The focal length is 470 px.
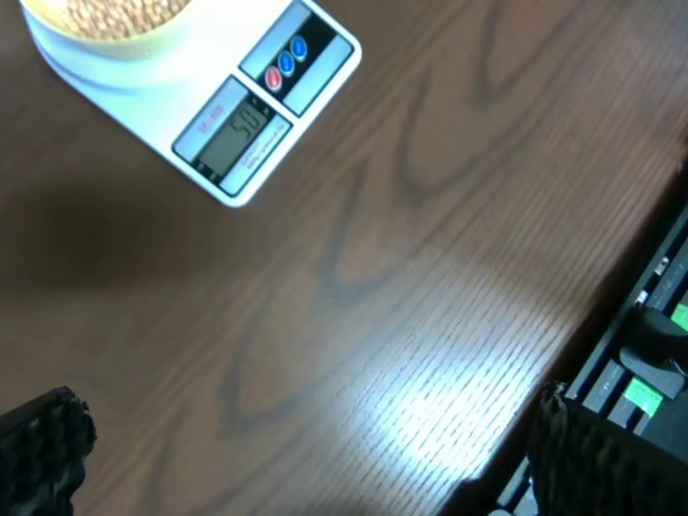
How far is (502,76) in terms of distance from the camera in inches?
14.34

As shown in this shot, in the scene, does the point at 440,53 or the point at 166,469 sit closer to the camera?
the point at 166,469

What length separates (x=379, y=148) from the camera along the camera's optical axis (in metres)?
0.347

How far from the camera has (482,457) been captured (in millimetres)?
335

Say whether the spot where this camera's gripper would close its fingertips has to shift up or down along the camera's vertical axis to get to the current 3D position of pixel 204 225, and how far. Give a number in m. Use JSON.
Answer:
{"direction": "up", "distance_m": 0.057}

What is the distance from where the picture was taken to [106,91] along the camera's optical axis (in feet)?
0.986

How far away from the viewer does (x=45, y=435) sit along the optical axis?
77 mm

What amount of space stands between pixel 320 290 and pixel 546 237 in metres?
0.174

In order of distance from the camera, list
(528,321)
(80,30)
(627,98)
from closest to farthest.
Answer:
(80,30) < (528,321) < (627,98)

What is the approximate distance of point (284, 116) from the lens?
12.79 inches

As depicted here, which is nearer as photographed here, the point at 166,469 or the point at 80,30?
the point at 80,30

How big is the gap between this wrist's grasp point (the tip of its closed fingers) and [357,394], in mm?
243

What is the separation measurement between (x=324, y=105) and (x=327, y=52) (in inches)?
1.51

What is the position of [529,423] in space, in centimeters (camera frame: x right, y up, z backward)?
(13.3, -11.9, -34.1)

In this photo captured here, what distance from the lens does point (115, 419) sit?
1.009 feet

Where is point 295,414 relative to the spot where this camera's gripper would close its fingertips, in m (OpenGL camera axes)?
(-0.027, -0.076, -0.228)

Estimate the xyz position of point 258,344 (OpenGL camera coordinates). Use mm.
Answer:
(-60, -61, -324)

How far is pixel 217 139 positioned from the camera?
0.314 metres

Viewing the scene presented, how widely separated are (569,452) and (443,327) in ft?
0.844

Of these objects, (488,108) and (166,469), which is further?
(488,108)

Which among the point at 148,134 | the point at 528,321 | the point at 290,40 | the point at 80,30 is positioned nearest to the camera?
the point at 80,30

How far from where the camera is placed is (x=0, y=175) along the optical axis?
313 mm

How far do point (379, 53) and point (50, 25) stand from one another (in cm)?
21.9

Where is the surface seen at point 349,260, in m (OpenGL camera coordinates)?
(0.003, -0.002, -0.337)

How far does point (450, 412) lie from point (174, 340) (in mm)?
202

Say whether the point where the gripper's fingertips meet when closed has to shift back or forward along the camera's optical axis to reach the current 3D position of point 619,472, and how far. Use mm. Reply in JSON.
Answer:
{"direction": "back", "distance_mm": 22}

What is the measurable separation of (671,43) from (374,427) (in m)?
0.379
